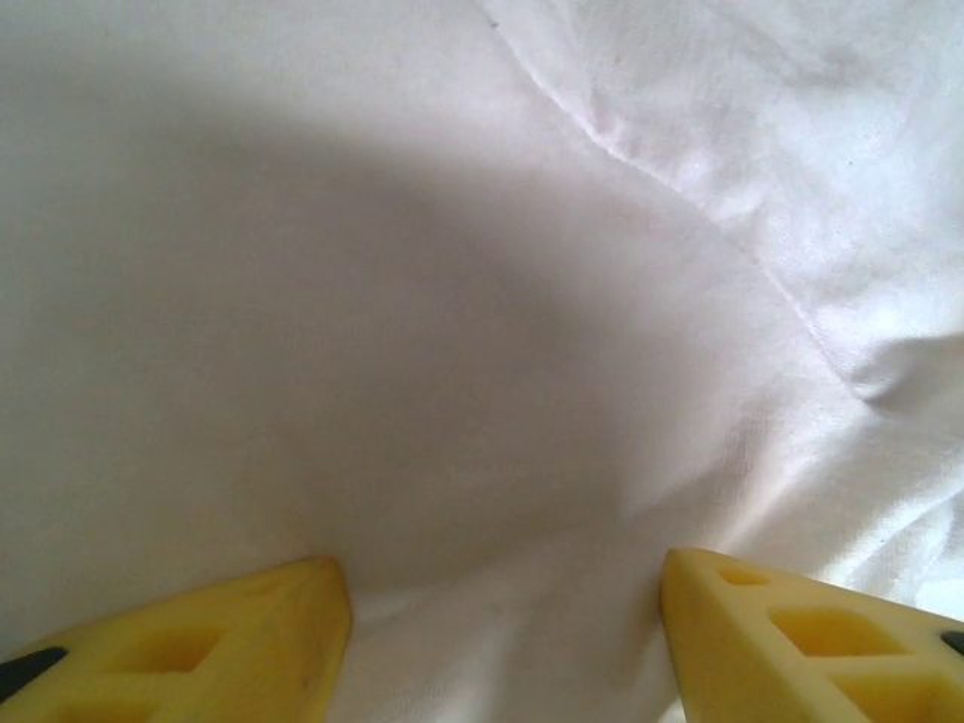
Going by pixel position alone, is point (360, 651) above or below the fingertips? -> Below.
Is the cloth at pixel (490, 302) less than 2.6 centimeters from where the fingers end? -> No.
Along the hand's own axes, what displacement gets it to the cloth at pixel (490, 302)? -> Left: 0.1 centimeters / up: 3.9 centimeters / forward: 2.1 centimeters.
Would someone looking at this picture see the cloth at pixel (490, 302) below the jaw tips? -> No.
